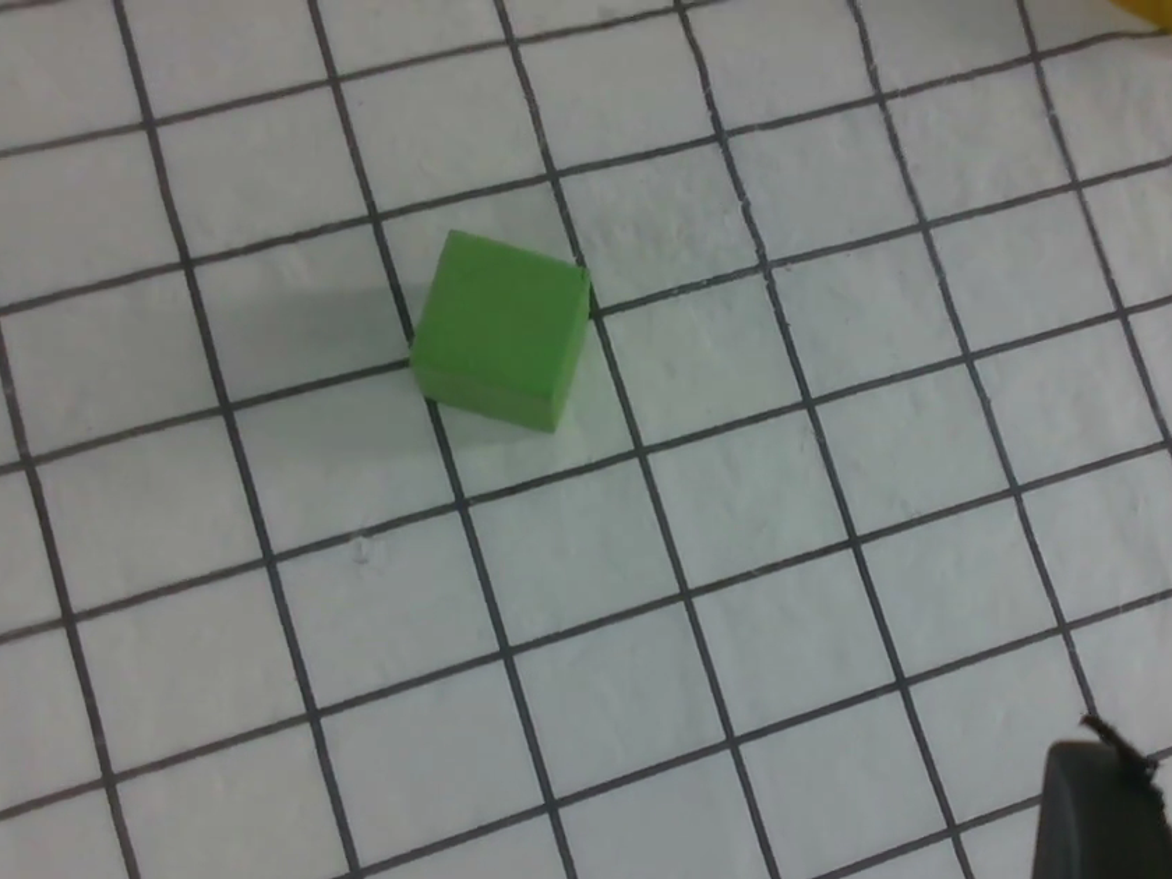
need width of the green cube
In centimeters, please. Roughly 3.9 cm
